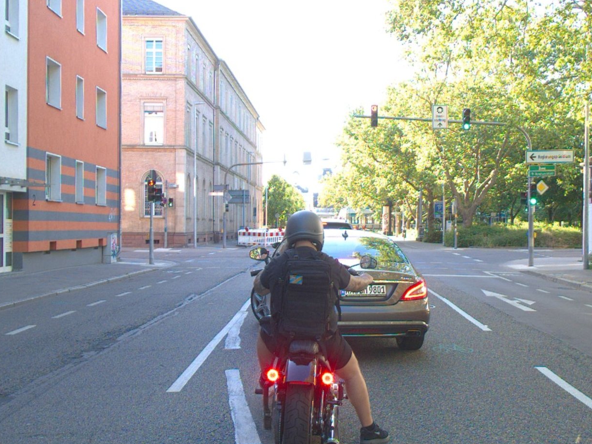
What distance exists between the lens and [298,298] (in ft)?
16.0

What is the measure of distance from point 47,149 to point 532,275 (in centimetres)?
1565

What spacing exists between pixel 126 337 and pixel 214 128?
50.4 metres

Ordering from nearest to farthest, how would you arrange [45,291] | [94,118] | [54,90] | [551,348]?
[551,348]
[45,291]
[54,90]
[94,118]

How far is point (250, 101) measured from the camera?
80180 mm

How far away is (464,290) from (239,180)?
56.9 m

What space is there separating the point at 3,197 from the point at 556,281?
52.5 ft

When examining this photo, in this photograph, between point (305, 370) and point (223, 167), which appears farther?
point (223, 167)

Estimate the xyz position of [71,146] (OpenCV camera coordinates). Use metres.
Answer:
(-7.29, -2.33, 25.82)

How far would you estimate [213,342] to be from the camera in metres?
10.3

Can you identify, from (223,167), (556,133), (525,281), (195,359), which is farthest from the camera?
(223,167)

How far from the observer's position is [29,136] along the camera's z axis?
22384 mm

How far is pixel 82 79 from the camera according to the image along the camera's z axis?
27.0m

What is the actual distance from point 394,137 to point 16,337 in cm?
6061

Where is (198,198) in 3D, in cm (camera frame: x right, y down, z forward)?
(-669, -150, 5420)

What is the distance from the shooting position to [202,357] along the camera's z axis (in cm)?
923

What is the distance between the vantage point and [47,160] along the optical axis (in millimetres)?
23656

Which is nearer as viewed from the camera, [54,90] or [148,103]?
[54,90]

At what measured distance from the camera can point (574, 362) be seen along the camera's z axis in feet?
28.8

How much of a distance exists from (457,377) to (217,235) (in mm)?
53635

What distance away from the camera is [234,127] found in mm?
71226

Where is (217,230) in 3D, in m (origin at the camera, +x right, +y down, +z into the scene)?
(-6.06, 0.66, 61.01)

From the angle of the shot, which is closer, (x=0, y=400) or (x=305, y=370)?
(x=305, y=370)
